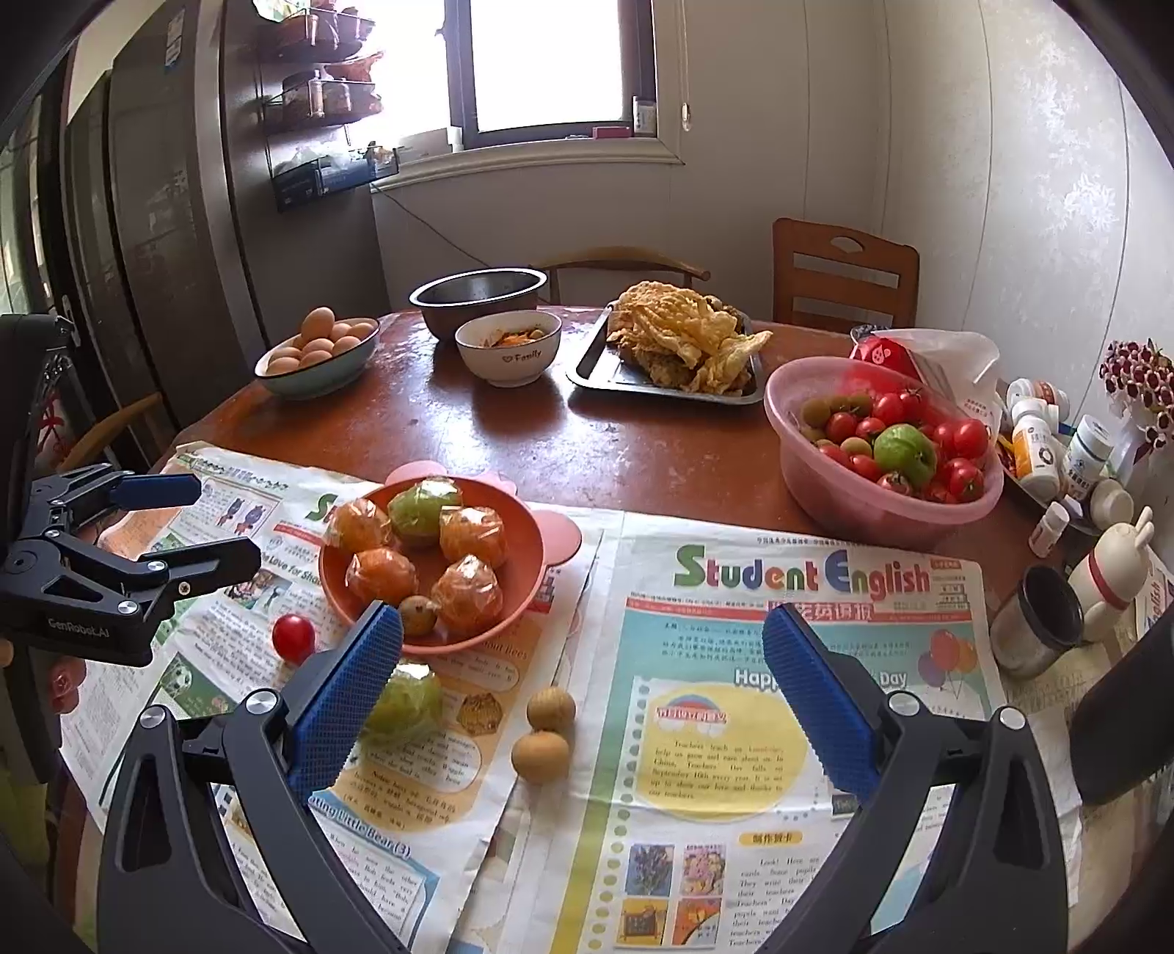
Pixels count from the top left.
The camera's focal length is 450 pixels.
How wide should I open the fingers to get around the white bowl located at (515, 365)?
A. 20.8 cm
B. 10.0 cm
B.
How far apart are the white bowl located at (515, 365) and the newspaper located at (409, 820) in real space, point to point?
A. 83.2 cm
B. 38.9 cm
B.
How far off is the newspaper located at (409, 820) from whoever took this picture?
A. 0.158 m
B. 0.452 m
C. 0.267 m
A.
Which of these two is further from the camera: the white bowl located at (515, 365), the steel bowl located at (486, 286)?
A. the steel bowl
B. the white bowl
A.
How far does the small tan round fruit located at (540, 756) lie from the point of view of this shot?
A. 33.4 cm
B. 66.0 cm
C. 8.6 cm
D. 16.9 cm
D.
